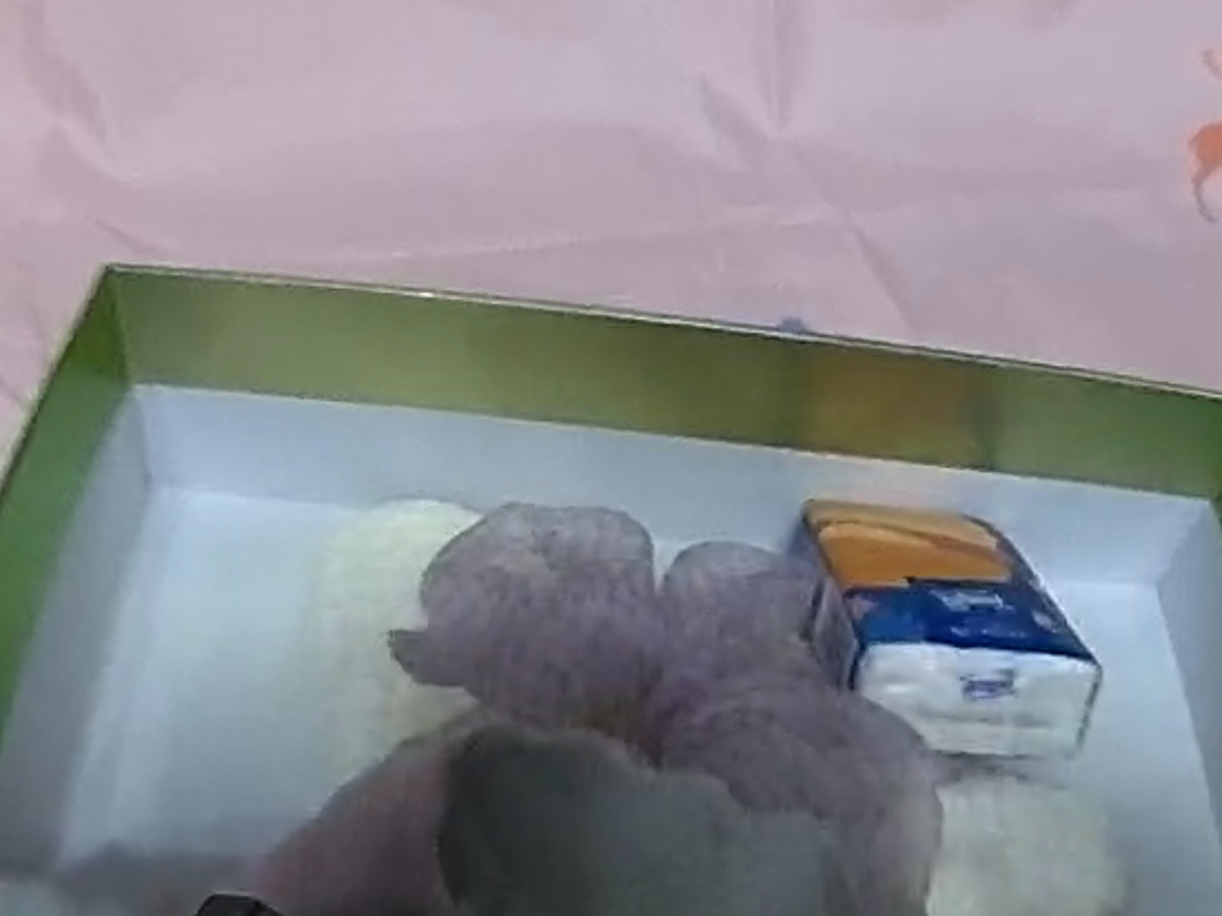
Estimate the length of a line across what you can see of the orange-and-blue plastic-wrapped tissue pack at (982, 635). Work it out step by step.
Actual size ≈ 5.4 cm
Edge pixels: (818, 620), (1085, 645)
Size in pixels = √((1085 - 818)² + (645 - 620)²) = 268 px
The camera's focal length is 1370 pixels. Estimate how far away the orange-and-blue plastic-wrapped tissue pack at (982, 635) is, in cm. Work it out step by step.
Distance from the camera = focal length × actual size / size in pixels = 1370 × 5.4 / 268 = 27.6 cm
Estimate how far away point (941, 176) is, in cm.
45.3
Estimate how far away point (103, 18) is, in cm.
36.1
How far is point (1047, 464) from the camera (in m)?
0.32
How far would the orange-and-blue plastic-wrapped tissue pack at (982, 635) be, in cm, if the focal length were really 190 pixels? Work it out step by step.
Distance from the camera = focal length × actual size / size in pixels = 190 × 5.4 / 268 = 3.8 cm
